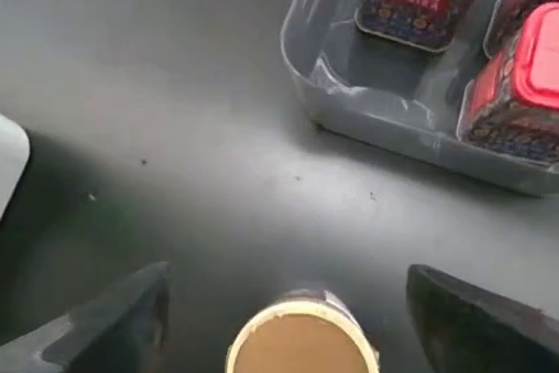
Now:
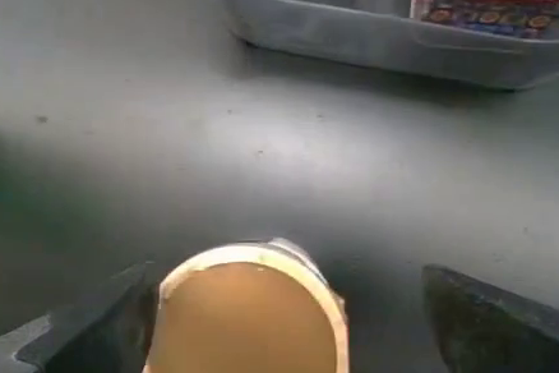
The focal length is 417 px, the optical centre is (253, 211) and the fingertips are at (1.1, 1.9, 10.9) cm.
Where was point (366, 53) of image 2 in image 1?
[416, 151]
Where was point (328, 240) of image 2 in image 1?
[368, 299]
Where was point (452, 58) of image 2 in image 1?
[484, 165]
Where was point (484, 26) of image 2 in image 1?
[518, 144]
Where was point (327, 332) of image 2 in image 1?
out of view
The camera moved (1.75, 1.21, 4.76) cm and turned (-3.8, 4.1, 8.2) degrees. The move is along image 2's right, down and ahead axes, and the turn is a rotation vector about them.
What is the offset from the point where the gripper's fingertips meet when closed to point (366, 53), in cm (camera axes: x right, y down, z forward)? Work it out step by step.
Same point in image 1: (416, 151)
Lens distortion: small
With the camera's turn undone = (416, 151) rotated by (3.8, -4.1, -8.2) degrees = (373, 104)
Shift in y = 104 − 53 = 51 px
Pixels from centre = 104 − 211 = -107 px
Depth = (focal length × move down − pixels from centre × move ahead) ÷ shift = (417 × 1.21 − (-107) × 4.76) ÷ 51 = (504.57 − (-509.32)) ÷ 51 = 1013.89 ÷ 51 = 19.9 cm
Right of the camera = (x − centre x) × depth ÷ focal length = (366 − 253) × 19.9 ÷ 417 = 5.4 cm
Down from the camera = (y − centre y) × depth ÷ focal length = (53 − 211) × 19.9 ÷ 417 = -7.5 cm
From the fingertips = (right, down, depth) − fingertips = (5.4, -7.5, 19.9) − (1.1, 1.9, 10.9) = (4.3, -9.4, 9.0) cm
If I closed now, would that point be between the fingertips? no
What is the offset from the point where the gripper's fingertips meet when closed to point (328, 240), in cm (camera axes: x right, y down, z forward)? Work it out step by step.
Same point in image 1: (368, 299)
Lens distortion: small, but there's too little parallax to triangulate reliably
Depth ≈ 21.9 cm
Right of the camera = (x − centre x) × depth ÷ focal length = (328 − 253) × 21.9 ÷ 417 = 3.9 cm
Down from the camera = (y − centre y) × depth ÷ focal length = (240 − 211) × 21.9 ÷ 417 = 1.5 cm
From the fingertips = (right, down, depth) − fingertips = (3.9, 1.5, 21.9) − (1.1, 1.9, 10.9) = (2.8, -0.4, 11.0) cm
If I closed now, would that point be between the fingertips? no
